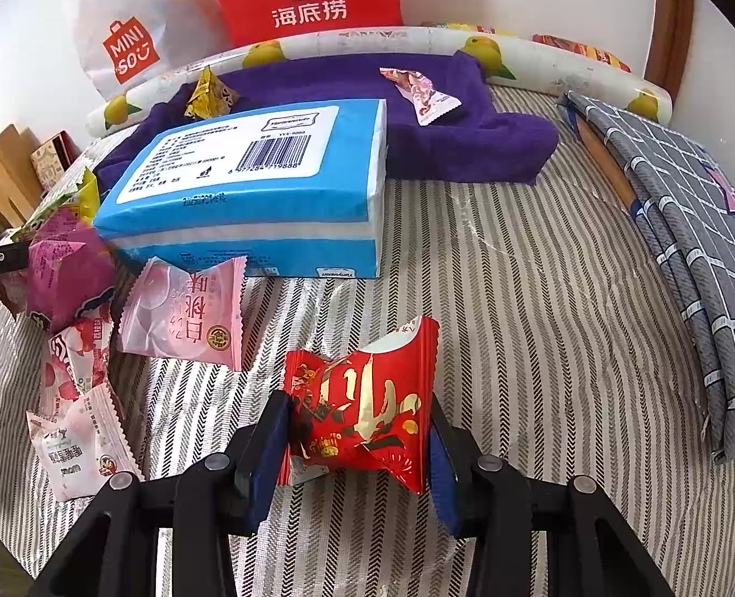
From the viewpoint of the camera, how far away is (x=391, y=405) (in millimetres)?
92

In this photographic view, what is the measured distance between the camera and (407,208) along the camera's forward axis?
0.191 m

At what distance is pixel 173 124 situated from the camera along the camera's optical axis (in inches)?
11.14

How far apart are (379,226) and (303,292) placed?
0.167 feet

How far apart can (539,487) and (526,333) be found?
0.283 ft

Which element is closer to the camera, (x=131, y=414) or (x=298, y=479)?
(x=298, y=479)

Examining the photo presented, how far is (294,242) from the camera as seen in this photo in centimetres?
14.1

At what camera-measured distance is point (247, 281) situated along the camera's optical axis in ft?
0.548

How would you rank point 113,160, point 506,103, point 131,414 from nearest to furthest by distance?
point 131,414 < point 113,160 < point 506,103

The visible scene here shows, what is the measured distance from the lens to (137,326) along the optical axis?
135mm

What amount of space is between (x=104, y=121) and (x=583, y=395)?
627 millimetres

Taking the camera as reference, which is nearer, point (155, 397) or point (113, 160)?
point (155, 397)

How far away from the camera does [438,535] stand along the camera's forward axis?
0.097 m

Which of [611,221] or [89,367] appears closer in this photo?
[89,367]

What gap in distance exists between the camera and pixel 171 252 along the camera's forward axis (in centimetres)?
15.1

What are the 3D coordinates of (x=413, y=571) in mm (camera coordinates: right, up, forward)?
(18, -99, 89)

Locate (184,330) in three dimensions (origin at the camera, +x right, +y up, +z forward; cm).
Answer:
(-8.3, -1.4, 13.4)

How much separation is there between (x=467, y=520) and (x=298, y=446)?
0.061 m

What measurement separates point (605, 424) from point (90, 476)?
23.9cm

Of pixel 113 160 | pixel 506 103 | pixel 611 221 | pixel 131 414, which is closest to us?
pixel 131 414

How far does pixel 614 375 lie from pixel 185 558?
17.5cm

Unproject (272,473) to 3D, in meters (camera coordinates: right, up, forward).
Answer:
(-0.026, -0.048, 0.079)

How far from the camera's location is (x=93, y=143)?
36.7 centimetres
